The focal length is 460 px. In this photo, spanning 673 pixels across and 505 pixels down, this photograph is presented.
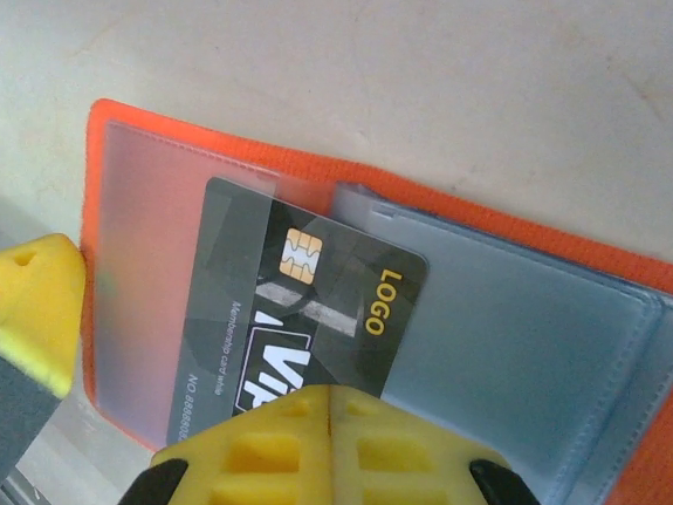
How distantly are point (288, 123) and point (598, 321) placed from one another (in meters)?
0.079

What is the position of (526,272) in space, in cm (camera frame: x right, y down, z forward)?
(3.7, 0.4, 9.1)

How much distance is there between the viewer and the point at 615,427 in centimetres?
9.0

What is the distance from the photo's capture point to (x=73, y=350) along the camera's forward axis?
0.120 m

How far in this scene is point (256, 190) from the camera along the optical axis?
0.359 feet

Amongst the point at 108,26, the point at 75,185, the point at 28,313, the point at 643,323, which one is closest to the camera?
the point at 643,323

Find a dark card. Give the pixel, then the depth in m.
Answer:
[289,308], 0.111 m

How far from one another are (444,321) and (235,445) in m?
0.051

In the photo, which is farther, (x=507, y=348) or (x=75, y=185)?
(x=75, y=185)

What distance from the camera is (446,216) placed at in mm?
98

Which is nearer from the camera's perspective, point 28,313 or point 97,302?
point 28,313

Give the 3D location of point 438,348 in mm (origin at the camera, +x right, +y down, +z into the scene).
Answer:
(22, 21, 102)

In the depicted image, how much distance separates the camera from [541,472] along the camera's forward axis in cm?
9.8

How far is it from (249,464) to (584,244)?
7.1 centimetres

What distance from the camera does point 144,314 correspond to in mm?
137

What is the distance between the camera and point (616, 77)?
7.9 centimetres

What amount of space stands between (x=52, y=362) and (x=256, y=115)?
0.261 feet

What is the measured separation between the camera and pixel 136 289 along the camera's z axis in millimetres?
137
